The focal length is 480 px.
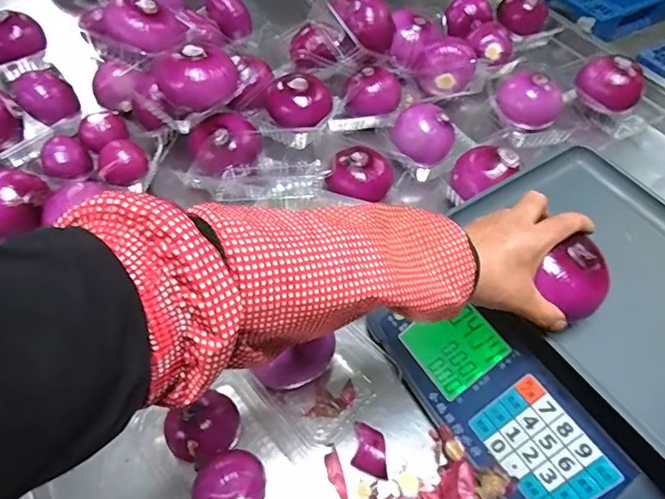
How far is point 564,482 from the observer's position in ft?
1.421

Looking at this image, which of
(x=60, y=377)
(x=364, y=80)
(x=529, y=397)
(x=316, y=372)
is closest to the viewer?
(x=60, y=377)

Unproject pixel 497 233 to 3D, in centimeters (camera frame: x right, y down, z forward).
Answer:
(13.6, -1.3, 39.6)

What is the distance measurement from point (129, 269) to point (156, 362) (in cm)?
4.6

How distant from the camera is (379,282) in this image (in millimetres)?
287

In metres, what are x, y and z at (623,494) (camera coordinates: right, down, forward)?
(0.248, 0.209, 0.412)

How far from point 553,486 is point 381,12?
2.209 ft

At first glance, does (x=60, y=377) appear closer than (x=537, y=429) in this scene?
Yes

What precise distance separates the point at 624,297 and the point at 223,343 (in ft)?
1.304

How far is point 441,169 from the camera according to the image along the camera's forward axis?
2.376ft

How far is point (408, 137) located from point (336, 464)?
446 mm

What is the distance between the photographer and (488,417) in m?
0.475

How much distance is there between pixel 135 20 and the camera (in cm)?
69.2

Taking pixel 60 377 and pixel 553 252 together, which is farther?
pixel 553 252

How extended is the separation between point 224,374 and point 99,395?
35.0 cm

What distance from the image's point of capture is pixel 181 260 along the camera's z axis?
0.215 m

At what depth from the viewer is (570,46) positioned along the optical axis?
3.296 ft

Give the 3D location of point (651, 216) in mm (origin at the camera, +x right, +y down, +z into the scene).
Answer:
(357, -37, 541)

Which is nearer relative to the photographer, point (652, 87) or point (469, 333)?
point (469, 333)

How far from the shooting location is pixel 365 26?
2.422 feet

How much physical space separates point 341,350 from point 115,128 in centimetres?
46.3

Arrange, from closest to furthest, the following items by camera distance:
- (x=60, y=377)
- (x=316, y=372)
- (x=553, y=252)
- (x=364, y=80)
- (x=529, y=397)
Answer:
(x=60, y=377)
(x=553, y=252)
(x=529, y=397)
(x=316, y=372)
(x=364, y=80)

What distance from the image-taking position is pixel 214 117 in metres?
0.689
